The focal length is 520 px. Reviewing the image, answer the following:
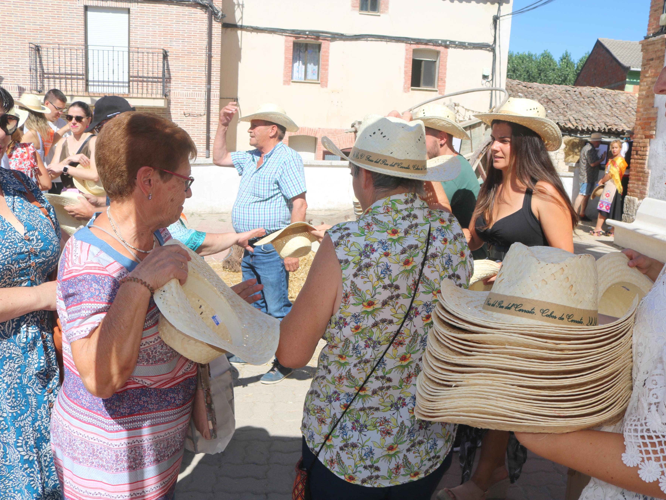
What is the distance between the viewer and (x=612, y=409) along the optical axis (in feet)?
3.89

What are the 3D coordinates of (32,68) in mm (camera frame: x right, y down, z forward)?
(-11062, -6664, 19376)

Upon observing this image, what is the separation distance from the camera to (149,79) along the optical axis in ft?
65.4

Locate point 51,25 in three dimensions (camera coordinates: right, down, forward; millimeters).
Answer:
(-10298, -8208, 19229)

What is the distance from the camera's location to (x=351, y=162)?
6.74 ft

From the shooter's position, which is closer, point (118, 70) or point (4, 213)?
point (4, 213)

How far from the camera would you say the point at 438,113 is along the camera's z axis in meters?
4.31

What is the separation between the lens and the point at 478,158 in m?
4.58

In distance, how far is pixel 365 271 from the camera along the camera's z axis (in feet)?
5.71

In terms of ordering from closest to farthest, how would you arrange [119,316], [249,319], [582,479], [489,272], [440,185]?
[119,316], [249,319], [582,479], [489,272], [440,185]

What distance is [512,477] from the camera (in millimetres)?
2901

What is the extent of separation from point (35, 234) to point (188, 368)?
0.91 m

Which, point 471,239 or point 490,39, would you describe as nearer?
point 471,239

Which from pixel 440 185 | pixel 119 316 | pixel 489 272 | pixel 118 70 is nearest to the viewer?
pixel 119 316

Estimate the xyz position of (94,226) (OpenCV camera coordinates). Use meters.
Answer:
(-0.86, -0.09, 1.89)

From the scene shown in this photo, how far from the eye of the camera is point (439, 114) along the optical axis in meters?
4.29

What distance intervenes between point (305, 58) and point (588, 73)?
29.5 metres

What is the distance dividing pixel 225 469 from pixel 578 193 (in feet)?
49.8

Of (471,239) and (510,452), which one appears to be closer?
(510,452)

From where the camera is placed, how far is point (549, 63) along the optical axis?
58896mm

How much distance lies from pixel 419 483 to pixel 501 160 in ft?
7.12

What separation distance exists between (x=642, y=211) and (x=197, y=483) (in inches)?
217

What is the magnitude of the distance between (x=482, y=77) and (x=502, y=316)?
23363 mm
